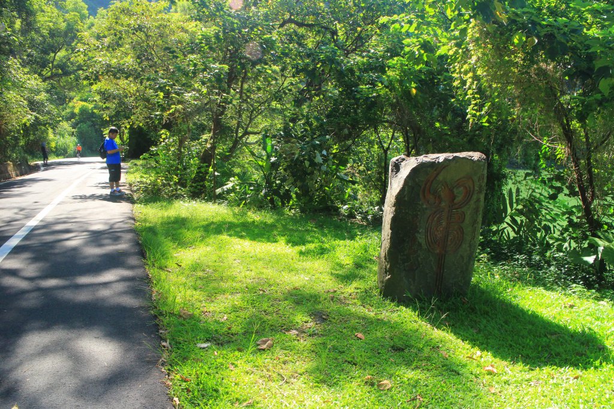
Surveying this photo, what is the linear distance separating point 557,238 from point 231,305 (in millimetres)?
4769

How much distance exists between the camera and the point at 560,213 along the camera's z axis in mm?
6438

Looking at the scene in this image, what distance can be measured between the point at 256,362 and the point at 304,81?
9096 millimetres

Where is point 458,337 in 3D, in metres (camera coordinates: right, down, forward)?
(1.41, 1.24, 4.10)

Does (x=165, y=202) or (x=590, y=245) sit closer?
(x=590, y=245)

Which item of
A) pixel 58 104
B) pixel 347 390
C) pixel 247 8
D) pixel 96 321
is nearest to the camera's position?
pixel 347 390

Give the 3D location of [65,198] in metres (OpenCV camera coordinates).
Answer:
(-6.46, -0.15, 11.76)

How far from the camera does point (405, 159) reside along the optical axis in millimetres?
4902

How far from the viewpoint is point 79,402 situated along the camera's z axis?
9.55ft

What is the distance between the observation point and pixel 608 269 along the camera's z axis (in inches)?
237

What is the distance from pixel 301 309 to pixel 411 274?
1219 millimetres

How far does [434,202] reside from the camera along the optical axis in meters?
4.46

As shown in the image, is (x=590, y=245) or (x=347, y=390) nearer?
(x=347, y=390)

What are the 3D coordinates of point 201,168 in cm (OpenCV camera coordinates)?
(-296, -102, 1234)

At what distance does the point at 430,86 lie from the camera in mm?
8336

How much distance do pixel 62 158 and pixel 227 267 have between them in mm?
46860

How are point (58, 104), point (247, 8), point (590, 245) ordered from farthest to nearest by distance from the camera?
point (58, 104), point (247, 8), point (590, 245)

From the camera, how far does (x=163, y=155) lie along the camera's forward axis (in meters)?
12.4

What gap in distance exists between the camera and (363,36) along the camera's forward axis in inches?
538

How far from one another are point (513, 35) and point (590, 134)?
188cm

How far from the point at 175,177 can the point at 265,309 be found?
8.31m

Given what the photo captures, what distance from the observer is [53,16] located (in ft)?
103

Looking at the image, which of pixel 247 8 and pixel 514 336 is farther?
pixel 247 8
